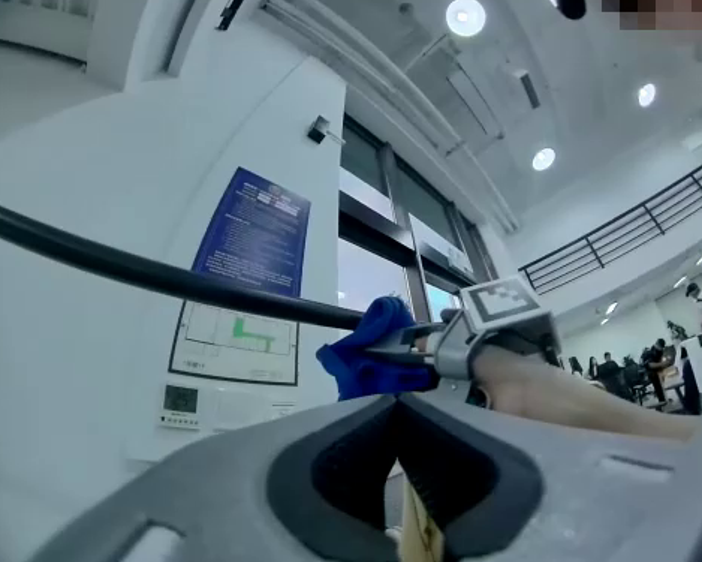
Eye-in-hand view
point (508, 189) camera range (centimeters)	400.1
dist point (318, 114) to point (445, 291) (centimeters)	186.6
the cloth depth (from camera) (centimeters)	23.3
